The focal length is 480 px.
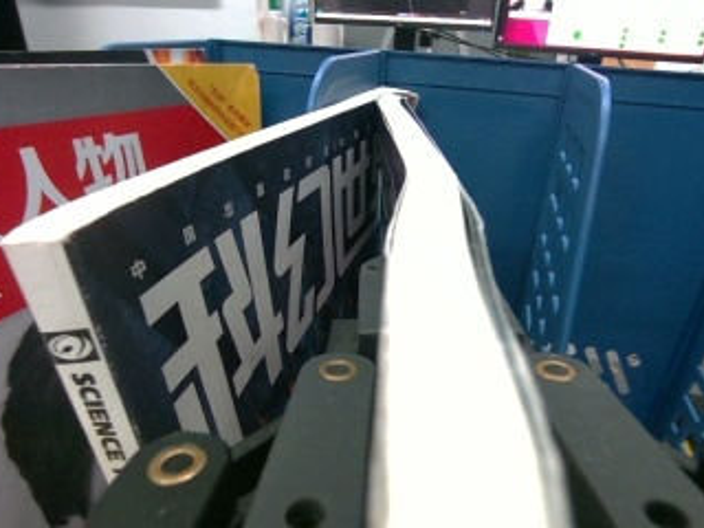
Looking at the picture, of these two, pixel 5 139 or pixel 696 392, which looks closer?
pixel 5 139

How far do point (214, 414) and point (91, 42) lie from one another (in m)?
1.674

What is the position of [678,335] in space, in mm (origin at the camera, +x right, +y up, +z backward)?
(161, -35, -225)

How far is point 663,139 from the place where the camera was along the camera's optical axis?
192 mm

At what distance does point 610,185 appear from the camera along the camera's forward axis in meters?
0.204

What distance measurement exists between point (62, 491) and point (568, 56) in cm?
164.6

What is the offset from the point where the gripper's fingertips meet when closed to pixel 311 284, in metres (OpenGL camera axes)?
(-0.026, 0.001, -0.022)

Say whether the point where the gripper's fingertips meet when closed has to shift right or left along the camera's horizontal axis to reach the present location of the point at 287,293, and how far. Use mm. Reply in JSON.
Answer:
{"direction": "left", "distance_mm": 31}

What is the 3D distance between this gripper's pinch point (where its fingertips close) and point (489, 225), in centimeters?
13.0

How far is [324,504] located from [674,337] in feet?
0.787

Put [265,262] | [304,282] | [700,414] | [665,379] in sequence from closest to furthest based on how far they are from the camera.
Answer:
[265,262], [304,282], [700,414], [665,379]

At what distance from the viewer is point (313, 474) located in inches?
2.07

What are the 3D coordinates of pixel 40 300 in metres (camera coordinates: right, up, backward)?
(-0.032, -0.004, -0.050)

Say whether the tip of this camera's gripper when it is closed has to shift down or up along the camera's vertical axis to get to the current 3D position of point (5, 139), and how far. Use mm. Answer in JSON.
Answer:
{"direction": "up", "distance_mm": 41}

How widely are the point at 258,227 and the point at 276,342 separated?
0.093ft

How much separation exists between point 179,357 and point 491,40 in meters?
1.749

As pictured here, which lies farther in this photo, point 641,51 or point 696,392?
point 641,51

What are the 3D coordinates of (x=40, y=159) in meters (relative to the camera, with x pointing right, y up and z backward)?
(-0.092, 0.031, -0.146)

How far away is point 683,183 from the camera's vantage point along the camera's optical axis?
0.644ft

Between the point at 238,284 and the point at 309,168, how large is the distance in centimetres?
3.4

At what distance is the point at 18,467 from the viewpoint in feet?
0.462

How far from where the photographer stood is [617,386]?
246 mm

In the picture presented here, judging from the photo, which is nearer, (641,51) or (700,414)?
(700,414)

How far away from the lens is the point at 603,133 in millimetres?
124

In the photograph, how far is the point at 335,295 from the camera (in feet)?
0.507

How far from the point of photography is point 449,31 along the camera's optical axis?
5.314 ft

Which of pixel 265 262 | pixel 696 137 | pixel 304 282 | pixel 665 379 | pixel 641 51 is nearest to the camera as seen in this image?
pixel 265 262
